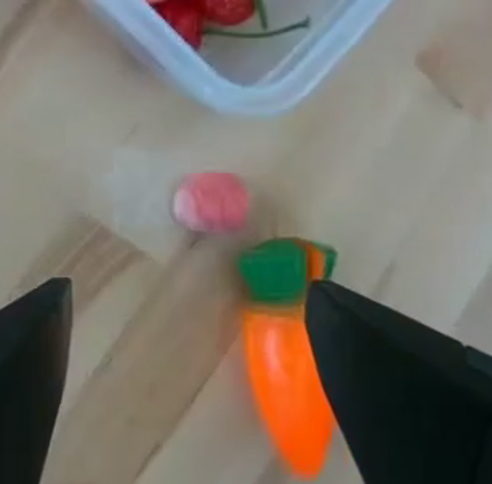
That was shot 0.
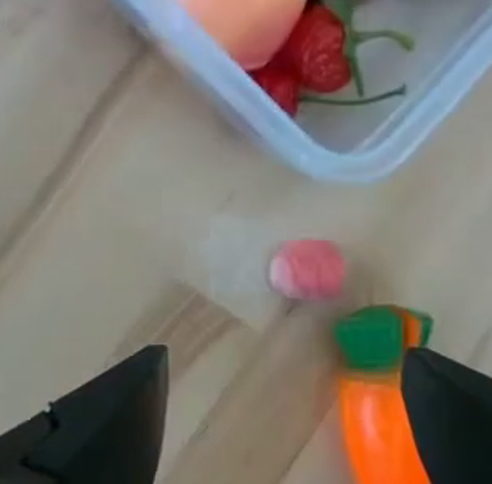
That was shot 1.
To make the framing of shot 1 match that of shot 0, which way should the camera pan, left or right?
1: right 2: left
1: right

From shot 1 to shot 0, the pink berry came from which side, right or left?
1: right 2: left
1: right

